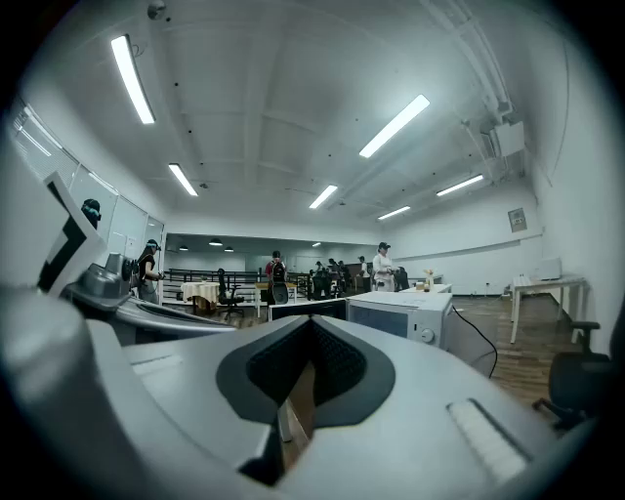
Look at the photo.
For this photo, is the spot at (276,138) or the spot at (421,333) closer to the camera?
The spot at (421,333)

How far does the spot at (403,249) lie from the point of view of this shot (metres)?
5.17 meters

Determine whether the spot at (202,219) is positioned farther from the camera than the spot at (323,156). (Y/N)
Y

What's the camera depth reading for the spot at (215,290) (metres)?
3.11 meters

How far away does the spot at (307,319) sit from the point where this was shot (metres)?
0.10 meters

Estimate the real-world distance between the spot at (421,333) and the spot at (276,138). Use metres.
3.64 meters

